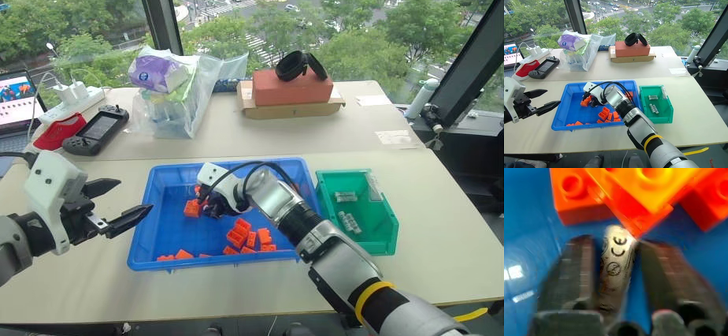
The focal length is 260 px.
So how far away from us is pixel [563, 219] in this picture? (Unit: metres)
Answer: 0.109
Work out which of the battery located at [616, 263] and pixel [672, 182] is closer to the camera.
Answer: pixel [672, 182]
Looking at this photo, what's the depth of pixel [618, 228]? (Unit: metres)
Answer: 0.106
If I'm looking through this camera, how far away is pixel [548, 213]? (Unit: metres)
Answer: 0.118
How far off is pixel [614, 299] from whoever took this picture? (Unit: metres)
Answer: 0.103
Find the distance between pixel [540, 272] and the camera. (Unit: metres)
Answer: 0.112
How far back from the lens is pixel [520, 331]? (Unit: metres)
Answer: 0.106
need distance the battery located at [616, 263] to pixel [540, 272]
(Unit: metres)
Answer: 0.034
